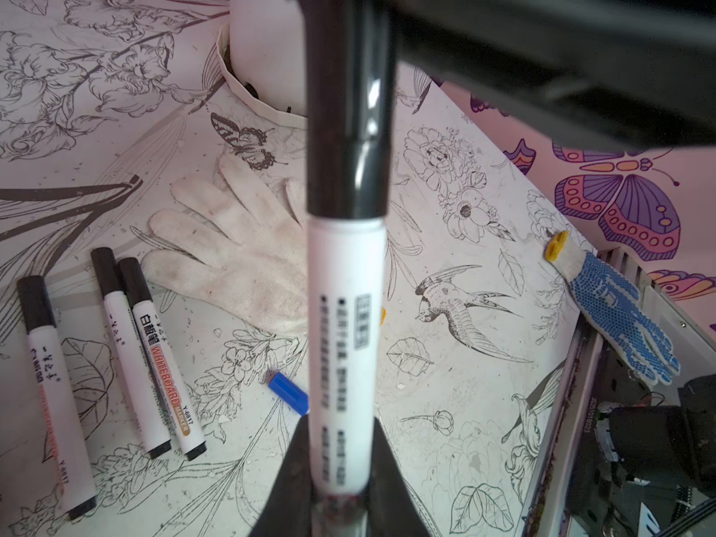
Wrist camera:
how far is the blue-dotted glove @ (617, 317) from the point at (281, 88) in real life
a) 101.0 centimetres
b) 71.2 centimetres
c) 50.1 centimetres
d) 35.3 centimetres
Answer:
c)
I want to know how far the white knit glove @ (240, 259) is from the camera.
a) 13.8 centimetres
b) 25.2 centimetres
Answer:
b)
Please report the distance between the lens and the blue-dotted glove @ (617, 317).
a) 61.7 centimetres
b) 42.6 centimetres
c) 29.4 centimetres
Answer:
b)
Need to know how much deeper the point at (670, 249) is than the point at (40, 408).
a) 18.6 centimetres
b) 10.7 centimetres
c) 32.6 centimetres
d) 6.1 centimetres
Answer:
c)
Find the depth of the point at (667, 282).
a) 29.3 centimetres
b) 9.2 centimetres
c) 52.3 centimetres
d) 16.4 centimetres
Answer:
c)
